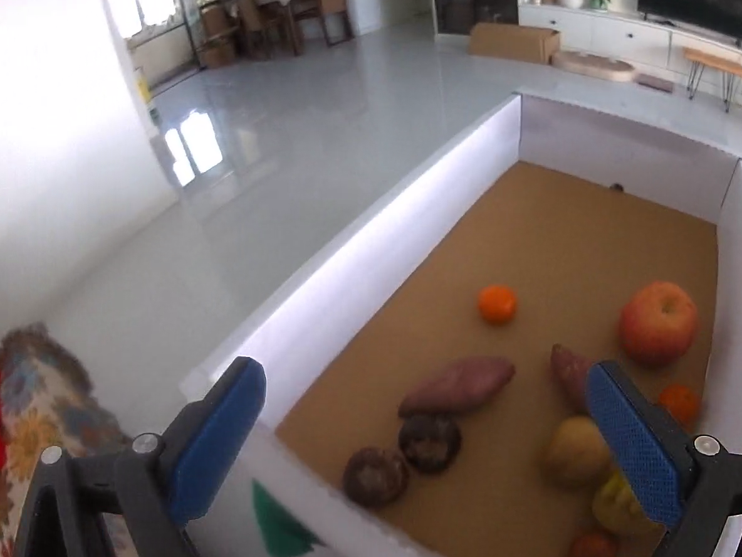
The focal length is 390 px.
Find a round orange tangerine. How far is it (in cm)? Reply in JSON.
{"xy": [496, 303], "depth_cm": 31.7}
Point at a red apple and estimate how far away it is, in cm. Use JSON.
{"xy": [659, 320], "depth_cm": 24.9}
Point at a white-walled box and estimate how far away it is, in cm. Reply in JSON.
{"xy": [314, 315], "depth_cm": 26.9}
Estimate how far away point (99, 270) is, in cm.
129.8
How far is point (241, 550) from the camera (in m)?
0.521
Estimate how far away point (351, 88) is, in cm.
241.1
